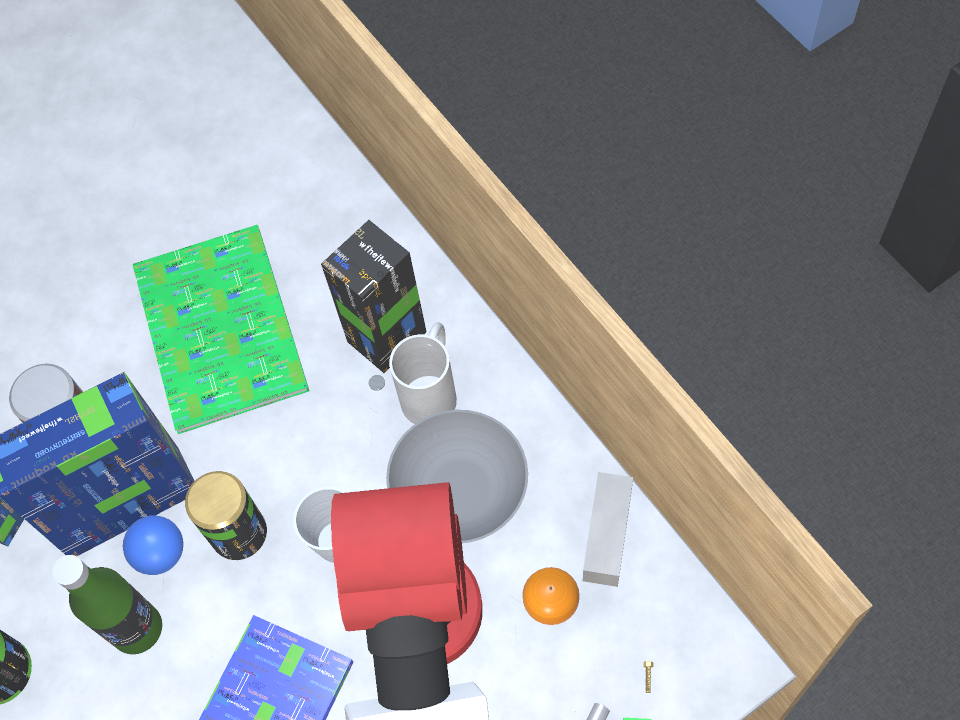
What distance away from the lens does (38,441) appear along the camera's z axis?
1.40 meters

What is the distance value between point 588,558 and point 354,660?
28.1cm

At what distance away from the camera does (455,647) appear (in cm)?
146.8

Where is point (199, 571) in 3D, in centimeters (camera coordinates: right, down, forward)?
(-32.0, 24.1, 155.7)

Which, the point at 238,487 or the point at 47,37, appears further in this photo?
the point at 47,37

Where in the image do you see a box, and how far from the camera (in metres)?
(91,467), 1.419 metres

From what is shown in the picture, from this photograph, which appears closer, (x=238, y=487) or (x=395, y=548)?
(x=395, y=548)

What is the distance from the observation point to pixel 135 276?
67.39 inches

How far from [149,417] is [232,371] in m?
0.22

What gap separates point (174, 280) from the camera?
170.6cm

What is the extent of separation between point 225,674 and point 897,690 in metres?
1.16

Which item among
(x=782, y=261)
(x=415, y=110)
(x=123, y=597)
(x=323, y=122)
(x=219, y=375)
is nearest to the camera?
(x=123, y=597)

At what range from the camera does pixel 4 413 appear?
1656 mm

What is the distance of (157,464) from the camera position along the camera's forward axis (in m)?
1.49

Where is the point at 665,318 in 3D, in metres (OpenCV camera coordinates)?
(0.333, -0.075, 2.450)

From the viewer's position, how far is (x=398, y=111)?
1.57 meters

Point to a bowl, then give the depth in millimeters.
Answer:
(467, 464), 1589 millimeters

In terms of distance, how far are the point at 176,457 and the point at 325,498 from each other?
0.17 m

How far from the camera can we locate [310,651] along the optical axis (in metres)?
1.49
